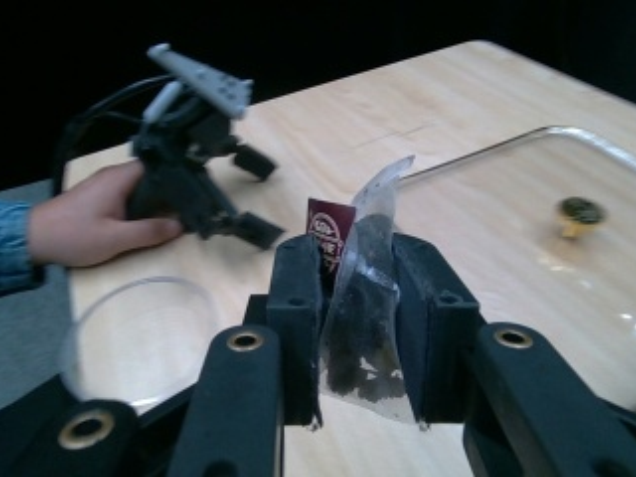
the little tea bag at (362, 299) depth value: 4 inches
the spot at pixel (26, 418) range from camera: 15 inches
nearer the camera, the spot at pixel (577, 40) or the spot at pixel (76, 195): the spot at pixel (76, 195)
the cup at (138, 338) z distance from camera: 12 inches
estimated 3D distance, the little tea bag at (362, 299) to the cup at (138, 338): 10 inches
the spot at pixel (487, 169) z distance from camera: 16 inches
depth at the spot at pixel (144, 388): 11 inches
